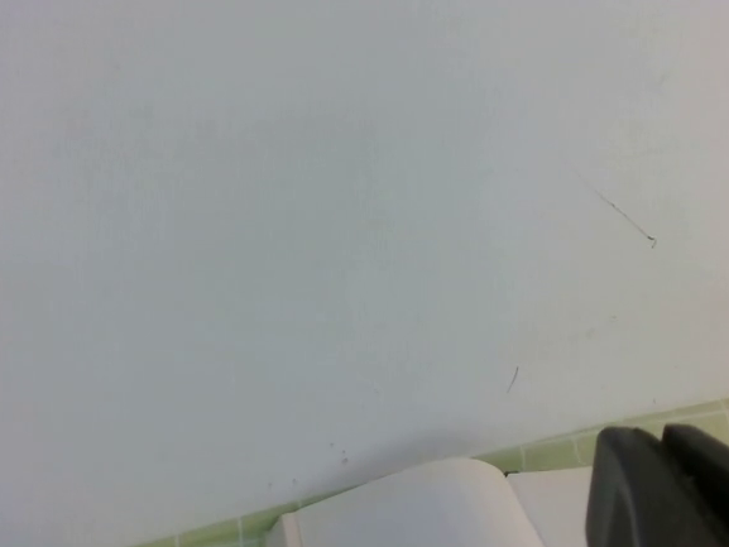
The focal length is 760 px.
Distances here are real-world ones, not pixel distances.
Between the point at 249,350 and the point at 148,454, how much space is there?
4.50 inches

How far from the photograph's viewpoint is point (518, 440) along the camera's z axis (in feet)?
2.226

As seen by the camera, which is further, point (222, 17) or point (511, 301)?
point (511, 301)

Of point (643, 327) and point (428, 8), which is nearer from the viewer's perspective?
point (428, 8)

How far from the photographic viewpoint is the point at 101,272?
0.469 metres

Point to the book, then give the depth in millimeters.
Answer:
[421,527], 562 millimeters

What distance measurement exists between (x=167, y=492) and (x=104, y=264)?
0.212m

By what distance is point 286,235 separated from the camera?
0.494m

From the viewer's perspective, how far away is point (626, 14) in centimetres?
48.5

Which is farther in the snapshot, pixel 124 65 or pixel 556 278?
pixel 556 278

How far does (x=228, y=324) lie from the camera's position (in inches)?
20.47

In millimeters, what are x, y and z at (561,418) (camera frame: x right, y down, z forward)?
(174, 129, 677)

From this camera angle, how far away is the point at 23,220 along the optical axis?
43.5 centimetres

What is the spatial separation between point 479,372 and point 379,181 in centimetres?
20.7

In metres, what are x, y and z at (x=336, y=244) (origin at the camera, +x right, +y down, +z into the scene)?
(-0.019, -0.020, 0.510)

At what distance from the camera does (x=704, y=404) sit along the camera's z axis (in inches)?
28.56

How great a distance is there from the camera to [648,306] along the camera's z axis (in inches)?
24.85

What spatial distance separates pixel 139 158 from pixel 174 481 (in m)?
0.271
